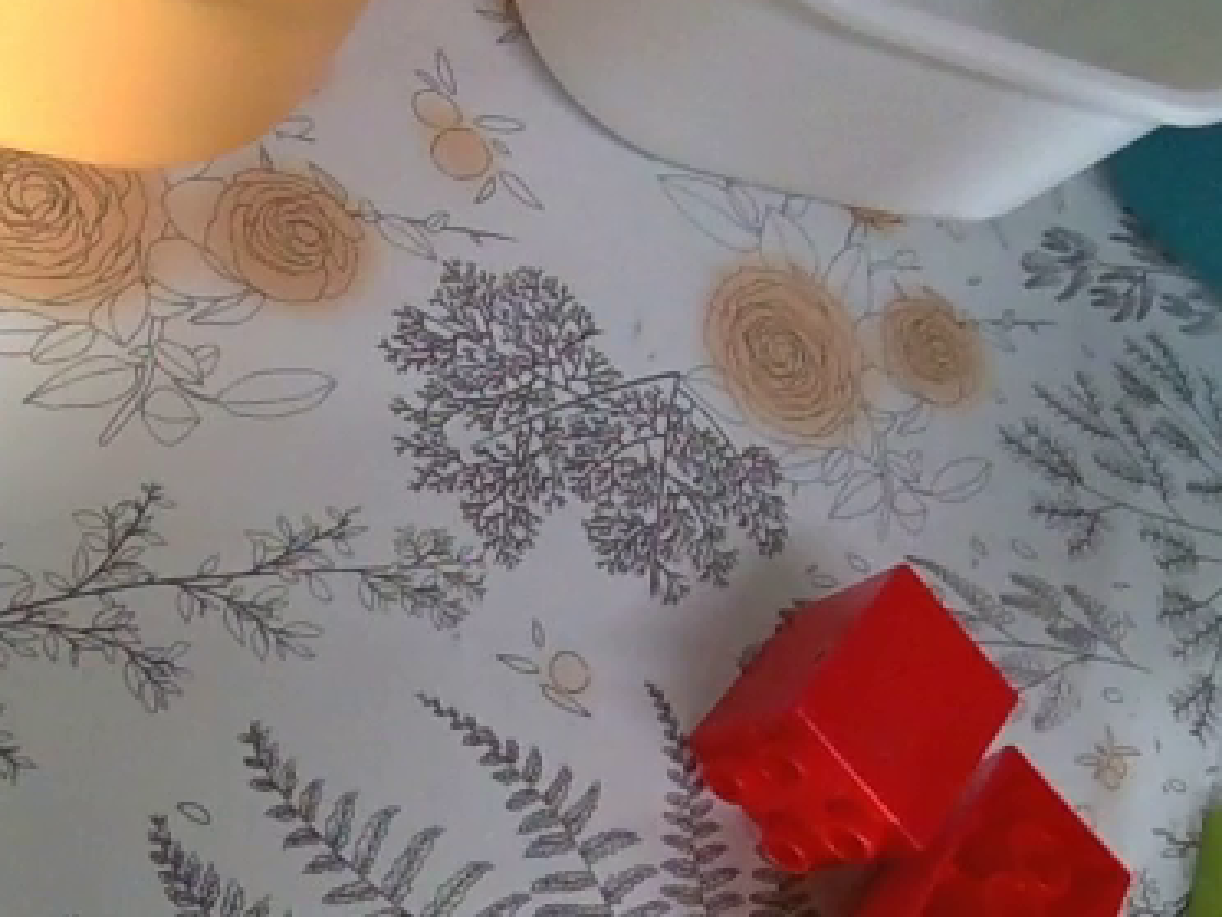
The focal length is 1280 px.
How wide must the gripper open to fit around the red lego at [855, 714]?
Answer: about 5 cm
